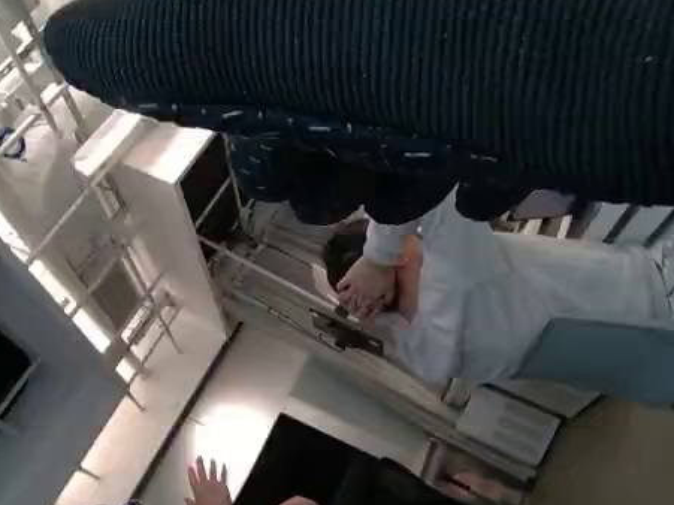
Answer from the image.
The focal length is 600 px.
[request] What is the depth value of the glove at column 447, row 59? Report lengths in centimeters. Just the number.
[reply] 6.6
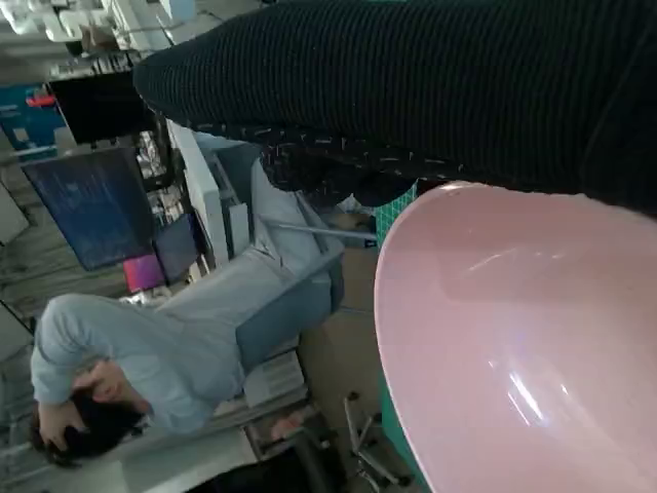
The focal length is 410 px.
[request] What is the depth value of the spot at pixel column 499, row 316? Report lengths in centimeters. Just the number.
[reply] 20.4
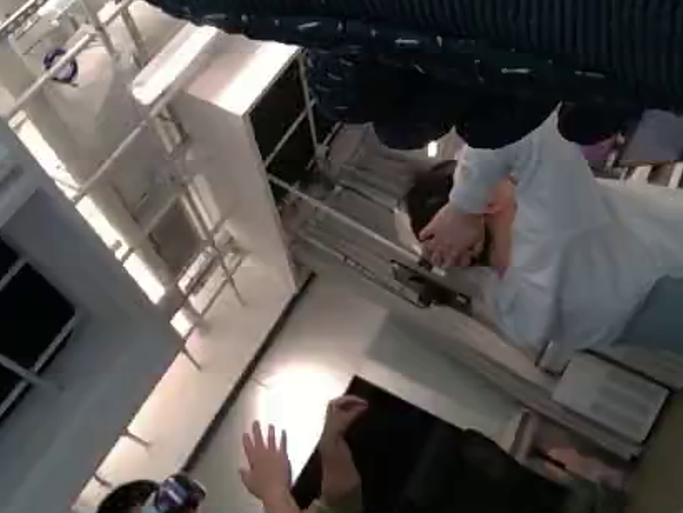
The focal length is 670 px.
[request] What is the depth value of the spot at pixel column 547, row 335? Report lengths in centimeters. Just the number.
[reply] 113.9
